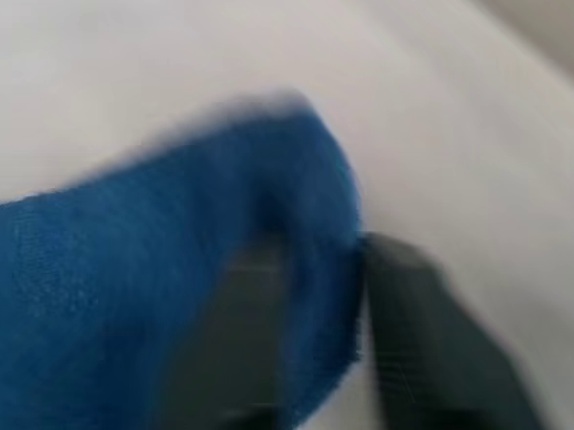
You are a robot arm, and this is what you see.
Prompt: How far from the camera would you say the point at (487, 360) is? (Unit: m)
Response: Roughly 0.068 m

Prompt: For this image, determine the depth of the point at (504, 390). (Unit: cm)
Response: Roughly 6.5 cm

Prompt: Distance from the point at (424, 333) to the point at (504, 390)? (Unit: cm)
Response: Roughly 1.1 cm

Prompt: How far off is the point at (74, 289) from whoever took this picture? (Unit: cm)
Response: Roughly 11.2 cm

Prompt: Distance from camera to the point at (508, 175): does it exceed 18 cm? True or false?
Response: True

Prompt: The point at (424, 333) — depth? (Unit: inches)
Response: Roughly 2.7 in

